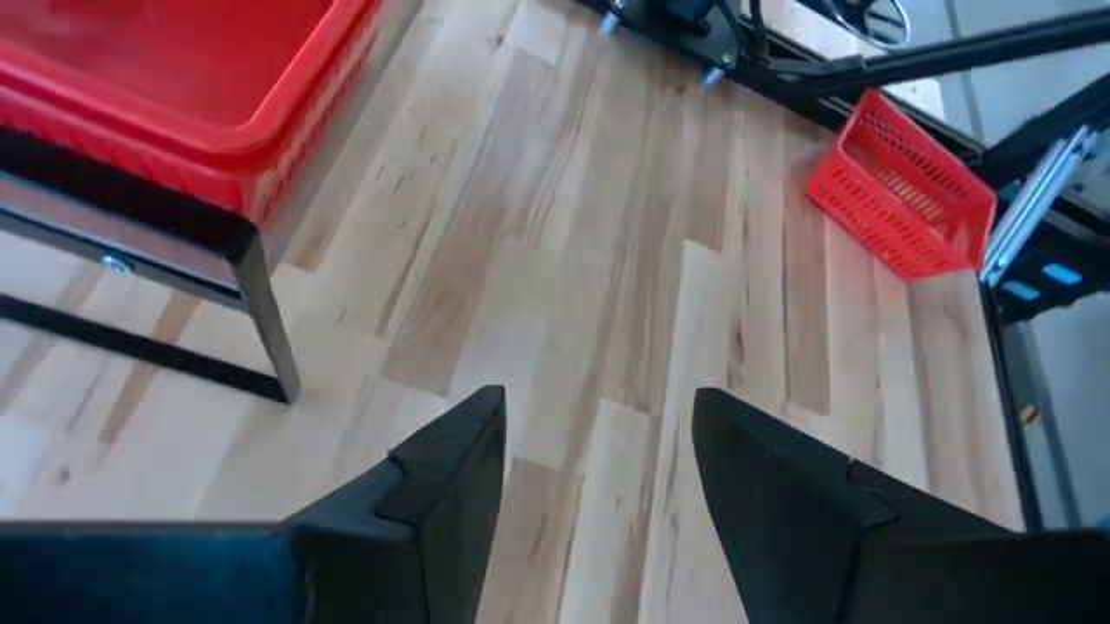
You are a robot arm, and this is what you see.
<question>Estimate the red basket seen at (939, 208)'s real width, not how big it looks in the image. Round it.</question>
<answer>~0.17 meters</answer>
